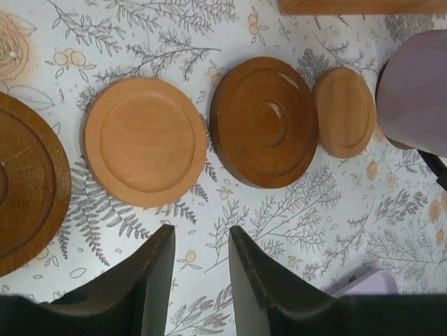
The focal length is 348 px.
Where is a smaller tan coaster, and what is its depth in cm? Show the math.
Pixel: (345, 112)
Endpoints: (340, 67), (350, 157)
Size in pixels = sqrt((350 - 340)**2 + (157 - 67)**2) = 91 px
True size ~ 8.8 cm
Depth = focal length * true size / size in pixels = 348 * 8.8 / 91 = 33.7 cm
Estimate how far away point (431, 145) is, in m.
0.243
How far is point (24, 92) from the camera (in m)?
0.206
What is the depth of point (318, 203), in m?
0.336
